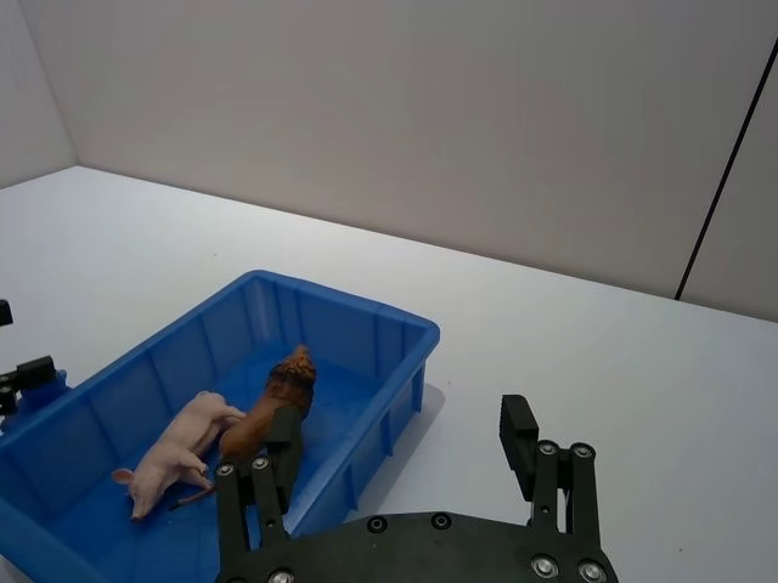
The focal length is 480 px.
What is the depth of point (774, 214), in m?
0.421
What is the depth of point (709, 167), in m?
0.425
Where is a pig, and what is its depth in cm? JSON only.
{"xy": [172, 460], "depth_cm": 29.8}
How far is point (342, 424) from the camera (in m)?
0.356
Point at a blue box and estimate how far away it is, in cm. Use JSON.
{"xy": [66, 528], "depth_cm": 28.9}
